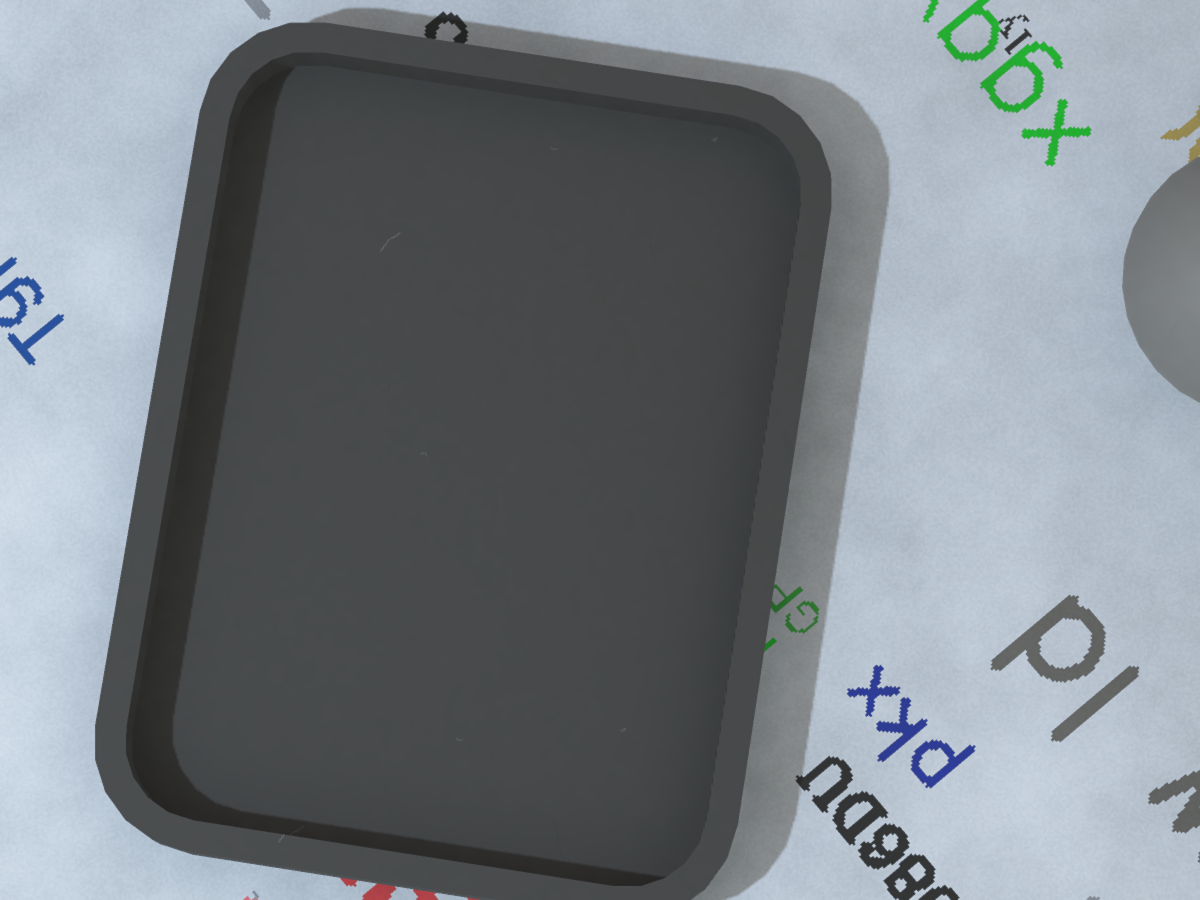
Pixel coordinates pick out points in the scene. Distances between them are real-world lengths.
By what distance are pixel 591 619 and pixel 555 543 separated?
2.1 centimetres

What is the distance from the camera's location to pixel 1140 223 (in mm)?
1143

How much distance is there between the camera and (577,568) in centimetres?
117.0

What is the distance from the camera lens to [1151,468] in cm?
117.6

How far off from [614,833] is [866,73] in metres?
0.201

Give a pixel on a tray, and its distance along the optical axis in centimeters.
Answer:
[464,469], 117.3 centimeters

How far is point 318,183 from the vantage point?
1.183 meters

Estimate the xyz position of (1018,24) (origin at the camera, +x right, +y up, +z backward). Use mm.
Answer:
(105, 107, -1191)

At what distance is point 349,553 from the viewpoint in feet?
3.840

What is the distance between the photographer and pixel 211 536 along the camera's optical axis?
1.171 metres

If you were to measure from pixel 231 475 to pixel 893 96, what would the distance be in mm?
191

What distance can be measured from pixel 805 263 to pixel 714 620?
0.298 ft

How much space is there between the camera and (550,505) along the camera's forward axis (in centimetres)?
117.2

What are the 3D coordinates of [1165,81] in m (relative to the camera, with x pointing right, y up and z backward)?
(0.142, 0.093, -1.189)

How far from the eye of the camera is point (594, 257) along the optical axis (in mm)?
1180
